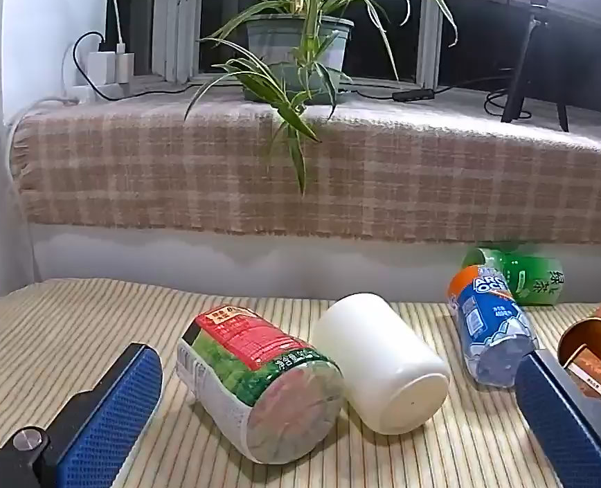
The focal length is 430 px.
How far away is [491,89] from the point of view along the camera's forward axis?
1.098 m

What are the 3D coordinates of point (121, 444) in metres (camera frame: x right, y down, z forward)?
(-0.043, 0.047, 0.086)

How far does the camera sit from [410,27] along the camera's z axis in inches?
41.30

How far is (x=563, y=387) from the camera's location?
0.078 m

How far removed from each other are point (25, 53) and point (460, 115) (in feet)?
1.941

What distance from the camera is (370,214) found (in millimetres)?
451

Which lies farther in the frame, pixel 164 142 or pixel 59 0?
pixel 59 0

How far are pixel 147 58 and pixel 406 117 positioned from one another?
86.1cm

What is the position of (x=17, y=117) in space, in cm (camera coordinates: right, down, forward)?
(-36.1, -15.4, 43.5)

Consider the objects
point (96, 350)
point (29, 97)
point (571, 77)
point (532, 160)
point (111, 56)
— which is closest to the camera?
point (96, 350)

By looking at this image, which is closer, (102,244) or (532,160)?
(532,160)

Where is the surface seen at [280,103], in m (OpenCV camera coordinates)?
(-0.018, -0.121, 0.353)

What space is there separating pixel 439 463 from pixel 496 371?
96 millimetres

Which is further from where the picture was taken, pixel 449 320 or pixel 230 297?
pixel 230 297

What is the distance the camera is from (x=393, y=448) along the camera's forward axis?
0.272 meters

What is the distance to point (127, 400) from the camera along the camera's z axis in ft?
0.300

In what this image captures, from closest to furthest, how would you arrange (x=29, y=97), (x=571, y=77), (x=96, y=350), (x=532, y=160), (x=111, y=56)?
(x=96, y=350) → (x=532, y=160) → (x=29, y=97) → (x=111, y=56) → (x=571, y=77)

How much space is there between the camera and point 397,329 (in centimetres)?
29.3

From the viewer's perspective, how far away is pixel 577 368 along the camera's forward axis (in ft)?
0.811

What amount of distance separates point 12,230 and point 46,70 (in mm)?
232

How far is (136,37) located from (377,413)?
105.4 cm

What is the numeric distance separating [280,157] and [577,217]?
36.3cm

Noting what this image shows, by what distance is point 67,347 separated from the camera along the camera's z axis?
34.9cm
